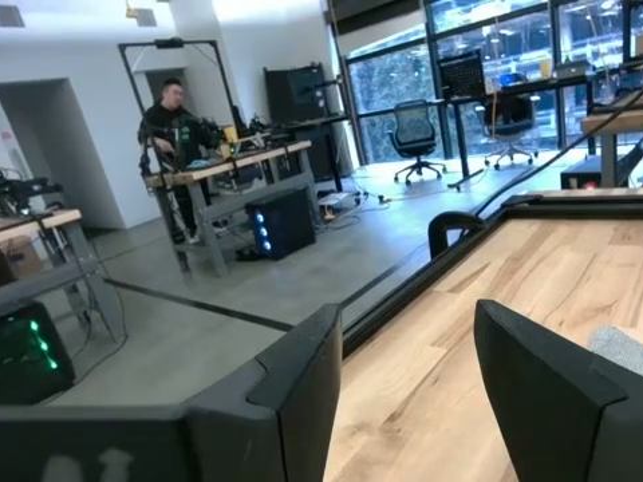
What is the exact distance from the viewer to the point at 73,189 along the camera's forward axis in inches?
195.71

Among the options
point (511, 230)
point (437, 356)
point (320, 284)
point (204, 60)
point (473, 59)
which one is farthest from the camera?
point (204, 60)

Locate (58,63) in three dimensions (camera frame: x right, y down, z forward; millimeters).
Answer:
(-2450, -1662, 4317)

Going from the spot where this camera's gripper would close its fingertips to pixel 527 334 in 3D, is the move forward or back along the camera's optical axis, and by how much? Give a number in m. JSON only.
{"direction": "back", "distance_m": 0.028}

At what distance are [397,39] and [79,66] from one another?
10.450 feet

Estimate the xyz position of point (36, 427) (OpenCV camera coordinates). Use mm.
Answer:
(-23, 15, 38)

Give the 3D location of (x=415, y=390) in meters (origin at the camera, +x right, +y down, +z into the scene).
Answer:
(0.085, 0.135, 0.382)

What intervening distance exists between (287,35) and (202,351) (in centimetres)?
380.9

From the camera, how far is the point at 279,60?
4.71 meters

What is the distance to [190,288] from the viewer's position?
9.944ft

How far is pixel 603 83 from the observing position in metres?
3.07

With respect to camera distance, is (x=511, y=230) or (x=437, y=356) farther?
(x=511, y=230)

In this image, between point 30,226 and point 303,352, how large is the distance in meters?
2.40

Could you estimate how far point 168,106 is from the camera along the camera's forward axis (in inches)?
122.13

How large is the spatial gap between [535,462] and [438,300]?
47.5 centimetres

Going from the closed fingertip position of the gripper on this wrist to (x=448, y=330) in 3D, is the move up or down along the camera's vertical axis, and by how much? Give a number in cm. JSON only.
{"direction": "down", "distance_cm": 7.8}

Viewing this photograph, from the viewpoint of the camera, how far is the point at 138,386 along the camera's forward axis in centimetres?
195.5

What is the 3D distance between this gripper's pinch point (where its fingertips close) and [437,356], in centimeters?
34.3

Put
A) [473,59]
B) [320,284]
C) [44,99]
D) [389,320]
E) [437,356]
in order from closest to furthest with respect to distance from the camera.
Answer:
[437,356]
[389,320]
[320,284]
[473,59]
[44,99]

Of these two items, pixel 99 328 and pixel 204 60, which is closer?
pixel 99 328

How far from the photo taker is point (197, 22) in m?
4.54

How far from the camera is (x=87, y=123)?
4.48 metres

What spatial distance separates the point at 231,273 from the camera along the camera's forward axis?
10.260 ft

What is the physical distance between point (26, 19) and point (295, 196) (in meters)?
3.10

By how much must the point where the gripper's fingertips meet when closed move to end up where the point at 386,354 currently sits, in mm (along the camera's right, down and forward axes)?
(47, 99, 343)

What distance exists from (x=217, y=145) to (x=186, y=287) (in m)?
1.04

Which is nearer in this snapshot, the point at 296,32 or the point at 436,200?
the point at 436,200
